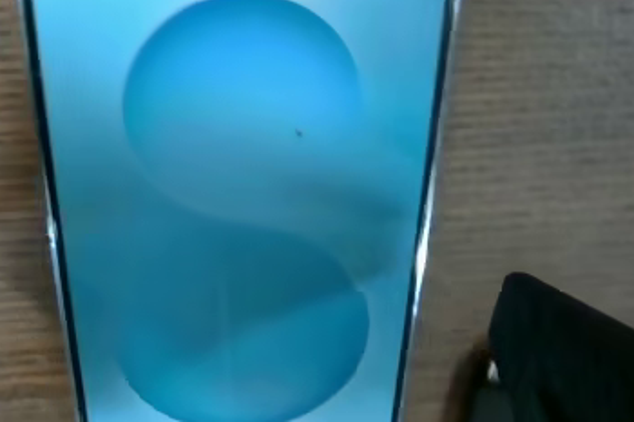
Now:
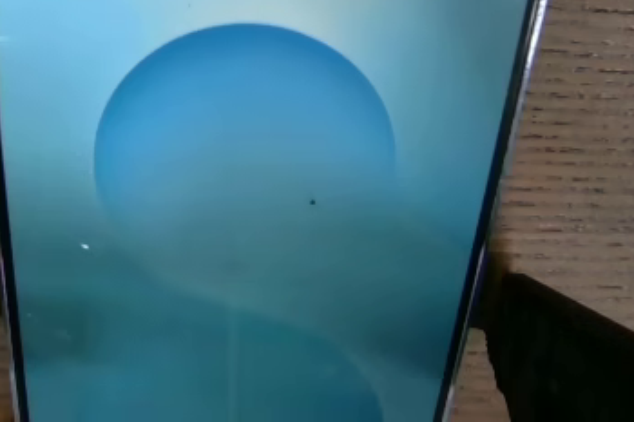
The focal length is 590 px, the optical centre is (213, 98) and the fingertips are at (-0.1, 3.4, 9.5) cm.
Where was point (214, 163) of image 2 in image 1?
[219, 109]
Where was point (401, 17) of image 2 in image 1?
out of view
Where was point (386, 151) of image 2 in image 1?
[353, 87]
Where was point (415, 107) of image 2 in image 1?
[372, 50]
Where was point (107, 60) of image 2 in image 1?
[130, 31]
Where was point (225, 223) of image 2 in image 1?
[230, 158]
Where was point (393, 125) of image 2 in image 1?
[357, 65]
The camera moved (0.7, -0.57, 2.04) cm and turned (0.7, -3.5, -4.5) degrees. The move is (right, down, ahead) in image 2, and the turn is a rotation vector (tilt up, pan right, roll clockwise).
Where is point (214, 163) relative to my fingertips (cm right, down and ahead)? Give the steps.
Match in image 1: (219, 109)
Lens distortion: small
With the camera's turn undone = (219, 109) rotated by (-0.7, 3.5, 4.5) degrees = (254, 118)
Shift in y = 118 − 163 = -45 px
Pixels from centre = 118 − 98 = 20 px
Depth = (focal length × move down − pixels from centre × move ahead) ÷ shift = (590 × (-0.57) − 20 × 2.04) ÷ (-45) = (-336.3 − 40.8) ÷ (-45) = -377.1 ÷ (-45) = 8.4 cm
Right of the camera = (x − centre x) × depth ÷ focal length = (214 − 213) × 8.4 ÷ 590 = 0.0 cm
Down from the camera = (y − centre y) × depth ÷ focal length = (163 − 98) × 8.4 ÷ 590 = 0.9 cm
From the fingertips = (right, down, depth) − fingertips = (0.0, 0.9, 8.4) − (-0.1, 3.4, 9.5) = (0.1, -2.5, -1.1) cm
Is that point where the fingertips would close? no
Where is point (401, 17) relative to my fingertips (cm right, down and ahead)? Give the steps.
Match in image 1: out of view, so can't triangulate
Depth ≈ 7.8 cm
Right of the camera = (x − centre x) × depth ÷ focal length = (401 − 213) × 7.8 ÷ 590 = 2.5 cm
Down from the camera = (y − centre y) × depth ÷ focal length = (17 − 98) × 7.8 ÷ 590 = -1.1 cm
From the fingertips = (right, down, depth) − fingertips = (2.5, -1.1, 7.8) − (-0.1, 3.4, 9.5) = (2.6, -4.5, -1.7) cm
Is that point where the fingertips would close? no
